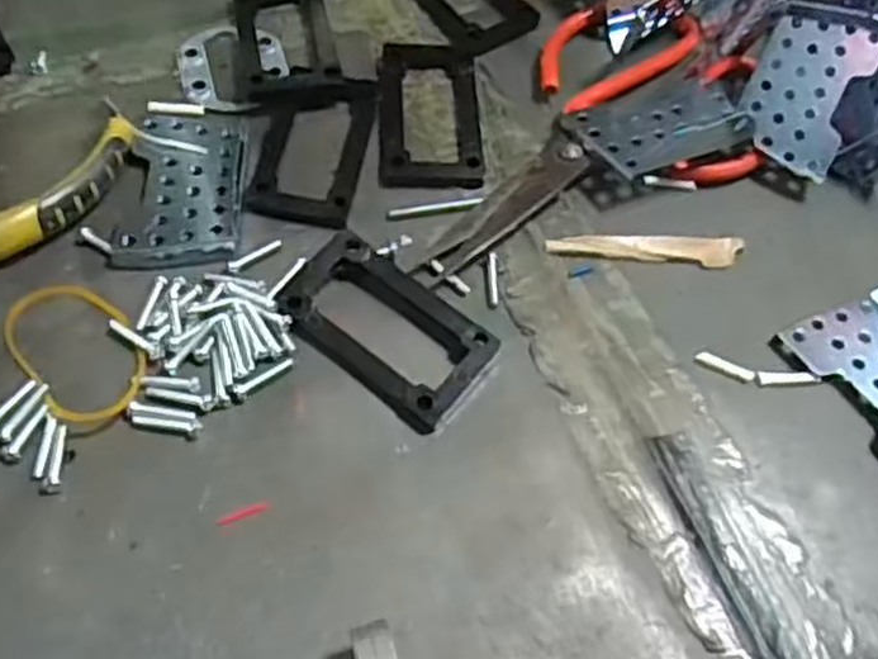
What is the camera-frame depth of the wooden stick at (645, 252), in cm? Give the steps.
Edge pixels: (545, 249), (742, 253)
Real span parallel to the image plane: about 7.8 cm
Apparent span = sqrt((742 - 545)^2 + (253 - 249)^2) = 197 px
Focal length: about 890 px
Distance = focal length * real span / apparent span = 890 * 7.8 / 197 = 35.2 cm
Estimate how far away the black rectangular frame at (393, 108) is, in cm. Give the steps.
Edge pixels: (430, 45), (430, 187)
Real span parallel to the image plane: about 6.1 cm
Apparent span = 187 - 45 = 142 px
Distance = focal length * real span / apparent span = 890 * 6.1 / 142 = 38.2 cm
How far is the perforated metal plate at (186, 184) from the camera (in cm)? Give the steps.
Edge pixels: (174, 116), (174, 267)
Real span parallel to the image plane: about 5.9 cm
Apparent span = 267 - 116 = 151 px
Distance = focal length * real span / apparent span = 890 * 5.9 / 151 = 34.8 cm
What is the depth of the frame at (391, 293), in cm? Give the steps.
Edge pixels: (305, 262), (466, 393)
Real span parallel to the image plane: about 7.4 cm
Apparent span = sqrt((466 - 305)^2 + (393 - 262)^2) = 208 px
Distance = focal length * real span / apparent span = 890 * 7.4 / 208 = 31.7 cm
